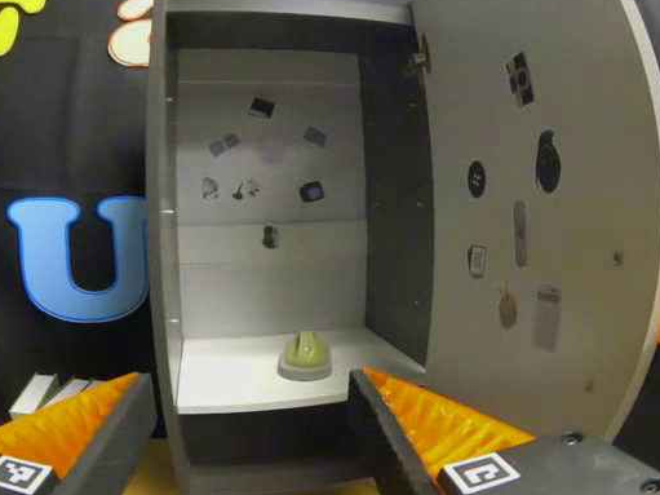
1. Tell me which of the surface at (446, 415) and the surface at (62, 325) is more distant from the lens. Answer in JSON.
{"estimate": "surface at (62, 325)"}
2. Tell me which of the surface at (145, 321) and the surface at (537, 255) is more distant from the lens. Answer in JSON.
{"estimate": "surface at (145, 321)"}
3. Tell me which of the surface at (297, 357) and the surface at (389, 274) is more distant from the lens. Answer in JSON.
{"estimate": "surface at (389, 274)"}
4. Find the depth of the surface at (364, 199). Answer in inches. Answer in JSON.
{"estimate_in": 31.2}
